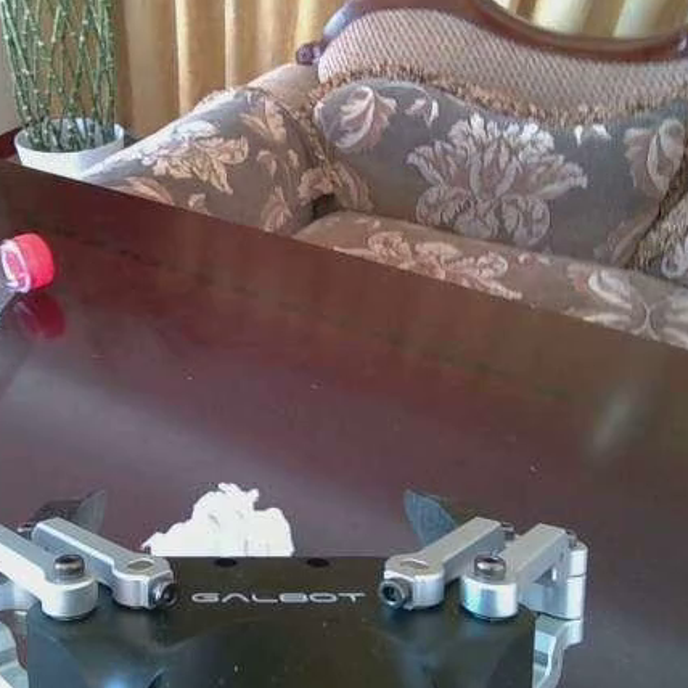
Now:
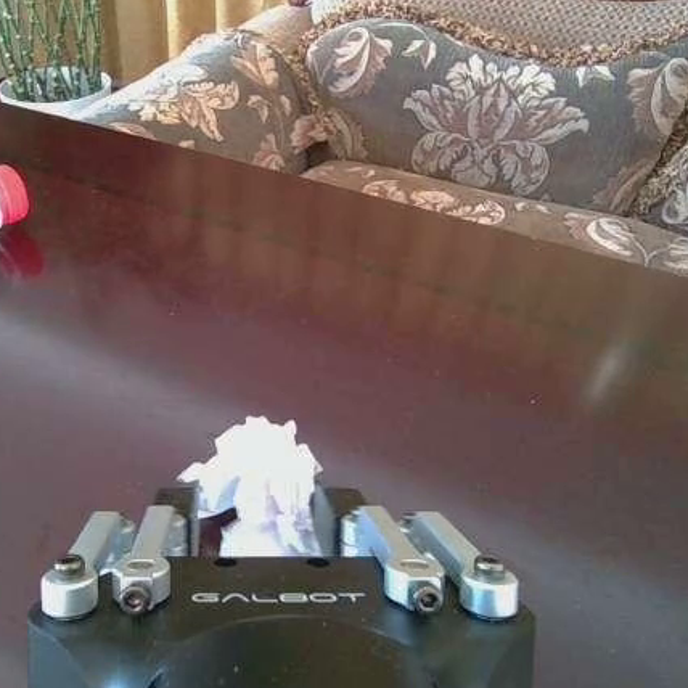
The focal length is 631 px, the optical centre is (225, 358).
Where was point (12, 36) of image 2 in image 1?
[29, 90]
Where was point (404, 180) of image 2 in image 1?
[408, 232]
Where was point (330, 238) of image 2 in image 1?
[338, 305]
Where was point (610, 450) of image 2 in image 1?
[607, 518]
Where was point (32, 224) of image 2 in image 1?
[56, 287]
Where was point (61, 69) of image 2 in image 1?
[76, 121]
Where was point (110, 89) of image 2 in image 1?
[123, 140]
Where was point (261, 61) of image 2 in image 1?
[269, 118]
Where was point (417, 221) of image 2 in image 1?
[416, 287]
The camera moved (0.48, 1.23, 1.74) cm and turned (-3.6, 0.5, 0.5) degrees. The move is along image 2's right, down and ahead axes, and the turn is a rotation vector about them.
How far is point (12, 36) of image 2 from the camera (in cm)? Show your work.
Match in image 1: (29, 90)
Lens distortion: small
Without the rotation = (29, 90) rotated by (3.6, -0.5, -0.5) degrees = (14, 43)
Parallax in y = 43 − 36 = 7 px, too small to triangulate
Estimated depth ≈ 171.3 cm
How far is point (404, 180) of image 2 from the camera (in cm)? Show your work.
Match in image 1: (408, 232)
Lens distortion: small
Without the rotation = (408, 232) rotated by (3.6, -0.5, -0.5) degrees = (403, 189)
Parallax in y = 189 − 180 = 9 px, too small to triangulate
Estimated depth ≈ 120.6 cm
